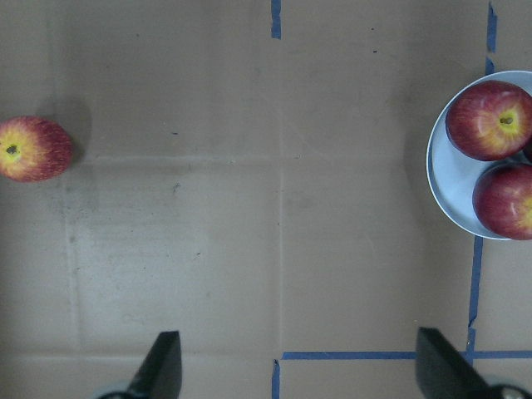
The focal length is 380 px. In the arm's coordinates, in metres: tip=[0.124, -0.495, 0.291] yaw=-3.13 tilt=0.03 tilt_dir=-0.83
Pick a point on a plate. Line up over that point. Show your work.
Plate: at (453, 172)
Spot straight below the gripper: (283, 231)
Gap right in the image: about 0.190 m
Gap up in the image: about 0.066 m
Image right, in the arm's axes = (cos(yaw), sin(yaw)) = (cos(-3.13), sin(-3.13)) = (-1.000, -0.012)
Image up, in the arm's axes = (-sin(yaw), cos(yaw)) = (0.012, -1.000)
Move = gap right * image right + gap up * image up = 0.190 * (-1.000, -0.012) + 0.066 * (0.012, -1.000) = (-0.189, -0.068) m
New position = tip + move = (0.124, -0.495) + (-0.189, -0.068) = (-0.065, -0.563) m
Distance to move = sqrt((-0.189)^2 + (-0.068)^2) = 0.201 m
Already lined up (within 0.02 m)? 0.201 >= 0.02, so no
